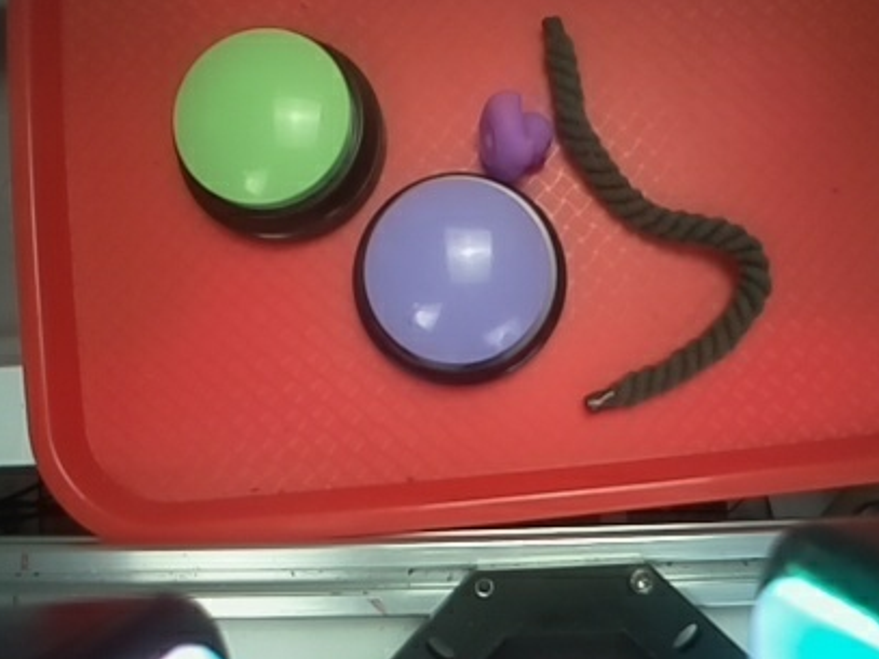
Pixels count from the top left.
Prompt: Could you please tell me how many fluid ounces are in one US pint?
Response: 16 fluid ounces

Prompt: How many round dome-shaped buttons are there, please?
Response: There are two round dome-shaped buttons.

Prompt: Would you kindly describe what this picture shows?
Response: A red tray holds a green dome button, a purple-blue dome button, a small purple object and a dark twisted rope, with a metal rail and parts of a gripper along the bottom edge.

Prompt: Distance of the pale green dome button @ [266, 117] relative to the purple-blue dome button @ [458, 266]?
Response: approx. 94 mm

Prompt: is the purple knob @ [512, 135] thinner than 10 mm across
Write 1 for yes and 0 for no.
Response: 0

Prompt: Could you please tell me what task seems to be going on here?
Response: A robot gripper seems to be positioned over a tray of small objects, perhaps to pick up or move one of them.

